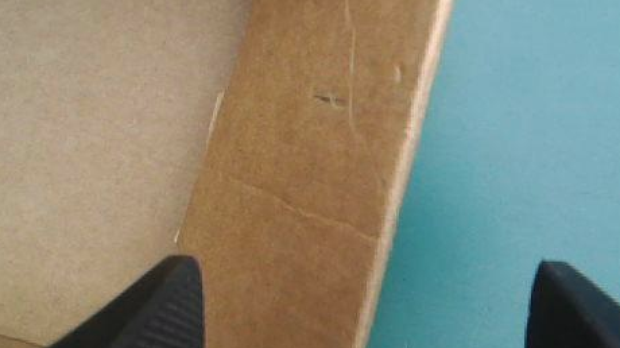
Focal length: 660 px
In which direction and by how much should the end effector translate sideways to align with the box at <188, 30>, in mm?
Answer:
left: 68
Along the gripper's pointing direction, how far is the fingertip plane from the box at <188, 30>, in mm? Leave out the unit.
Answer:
151
